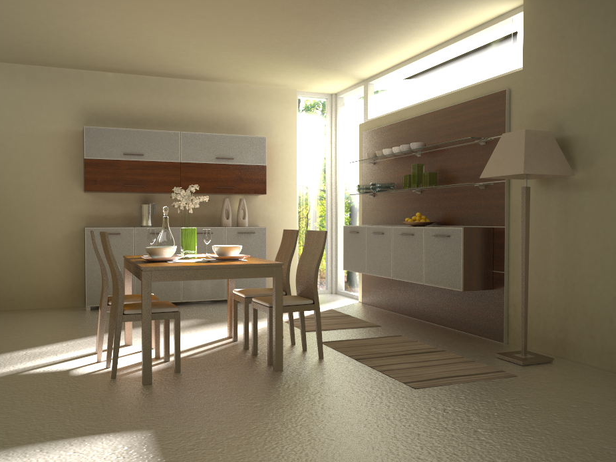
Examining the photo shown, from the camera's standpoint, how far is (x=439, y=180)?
615cm

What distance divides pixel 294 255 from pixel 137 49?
11.6 feet

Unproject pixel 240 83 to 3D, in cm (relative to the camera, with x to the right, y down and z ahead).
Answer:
(-93, -204, 819)

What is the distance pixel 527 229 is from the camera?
4587mm

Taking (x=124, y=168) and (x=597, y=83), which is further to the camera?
(x=124, y=168)

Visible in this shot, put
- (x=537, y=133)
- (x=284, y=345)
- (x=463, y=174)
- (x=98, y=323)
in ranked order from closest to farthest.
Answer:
(x=537, y=133), (x=98, y=323), (x=284, y=345), (x=463, y=174)

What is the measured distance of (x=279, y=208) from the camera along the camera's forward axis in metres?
8.48

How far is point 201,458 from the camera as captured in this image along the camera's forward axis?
8.90 feet

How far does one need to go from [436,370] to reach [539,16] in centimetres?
302

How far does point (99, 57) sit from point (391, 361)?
16.1 ft

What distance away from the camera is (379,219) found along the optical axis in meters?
7.34

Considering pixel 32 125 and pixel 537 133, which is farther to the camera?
pixel 32 125

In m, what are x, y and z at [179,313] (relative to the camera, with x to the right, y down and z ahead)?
(-0.93, 0.59, 4.26)

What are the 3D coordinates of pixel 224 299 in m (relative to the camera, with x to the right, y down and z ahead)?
(-1.11, 0.91, 7.85)

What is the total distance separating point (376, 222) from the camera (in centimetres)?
742

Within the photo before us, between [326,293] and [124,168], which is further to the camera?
[326,293]

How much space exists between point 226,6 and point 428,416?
3883mm

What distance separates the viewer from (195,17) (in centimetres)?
555

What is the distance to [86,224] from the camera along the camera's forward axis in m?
7.51

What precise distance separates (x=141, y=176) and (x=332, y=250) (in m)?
3.02

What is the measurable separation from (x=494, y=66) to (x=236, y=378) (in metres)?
3.74

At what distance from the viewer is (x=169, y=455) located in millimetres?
2744

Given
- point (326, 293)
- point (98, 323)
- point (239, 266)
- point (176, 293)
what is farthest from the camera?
point (326, 293)
